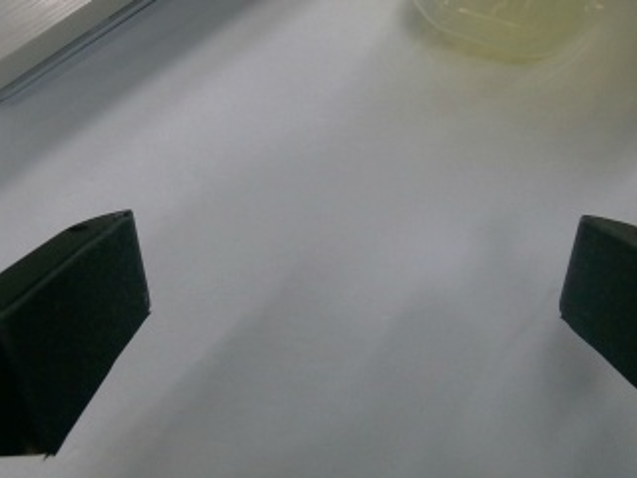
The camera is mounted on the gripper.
nearest pick (the spot at 291,198, the spot at 568,307):
spot at 568,307
direct distance the spot at 391,273–the spot at 291,198 (millimetres):
42
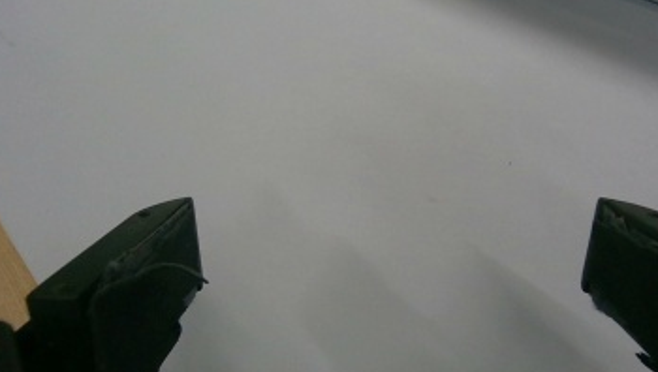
nearest pick (the spot at 314,151, the spot at 452,17):
spot at 314,151
direct distance the spot at 314,151–the spot at 346,243 (millimetres):
40
